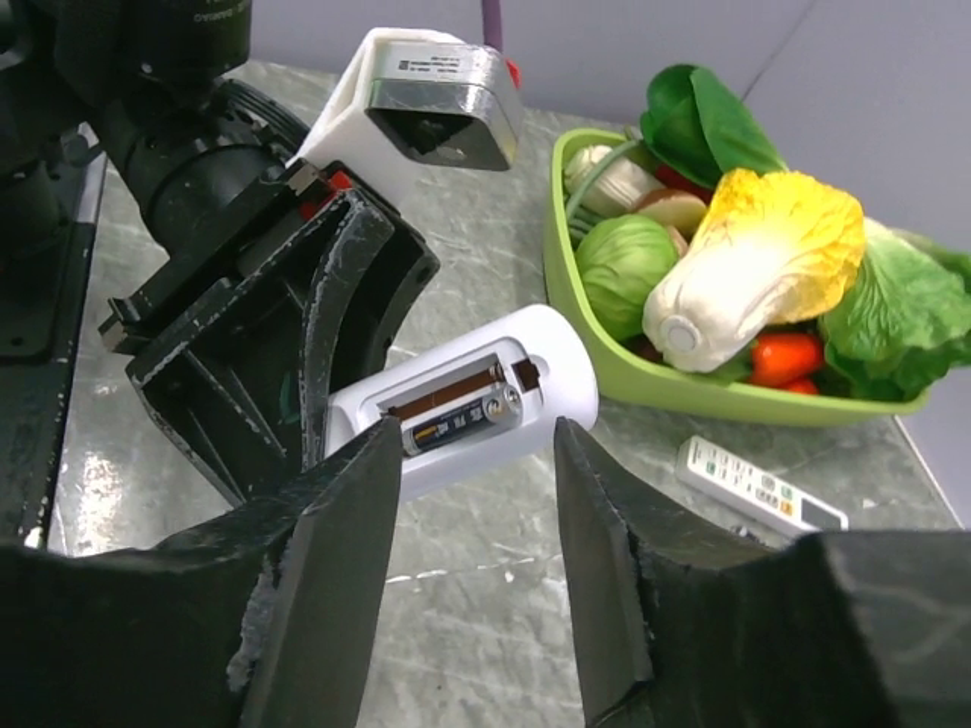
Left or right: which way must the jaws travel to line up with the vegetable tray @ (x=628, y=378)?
Right
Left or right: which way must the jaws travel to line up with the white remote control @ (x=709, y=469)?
Right
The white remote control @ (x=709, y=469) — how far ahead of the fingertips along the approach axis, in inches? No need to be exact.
6 inches
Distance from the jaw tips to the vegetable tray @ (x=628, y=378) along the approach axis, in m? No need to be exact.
0.19 meters
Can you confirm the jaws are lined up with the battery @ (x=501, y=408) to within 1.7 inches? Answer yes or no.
Yes
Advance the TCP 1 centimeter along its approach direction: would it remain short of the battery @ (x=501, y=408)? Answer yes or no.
Yes
